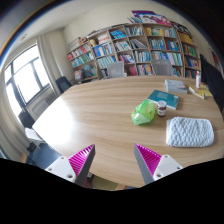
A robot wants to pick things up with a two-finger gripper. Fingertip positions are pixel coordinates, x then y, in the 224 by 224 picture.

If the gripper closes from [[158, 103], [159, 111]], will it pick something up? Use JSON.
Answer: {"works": true}

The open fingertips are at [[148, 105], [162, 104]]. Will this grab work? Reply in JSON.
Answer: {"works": false, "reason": "finger_hits_object"}

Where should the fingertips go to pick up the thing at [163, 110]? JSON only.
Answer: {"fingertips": [[156, 106], [167, 108]]}

